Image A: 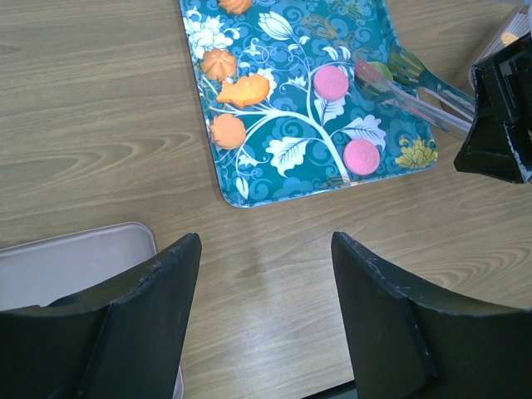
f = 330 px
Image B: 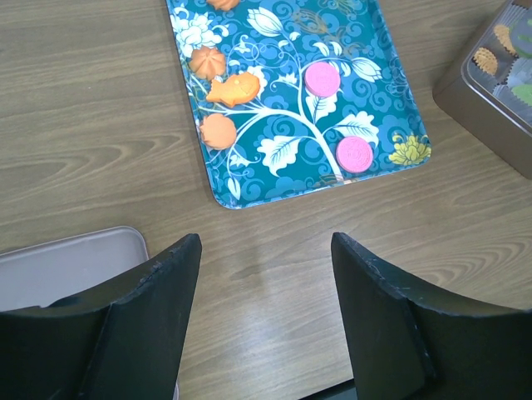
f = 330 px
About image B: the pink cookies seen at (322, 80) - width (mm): 45
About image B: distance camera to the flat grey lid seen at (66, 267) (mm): 310
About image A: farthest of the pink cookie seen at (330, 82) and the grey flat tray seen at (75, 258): pink cookie
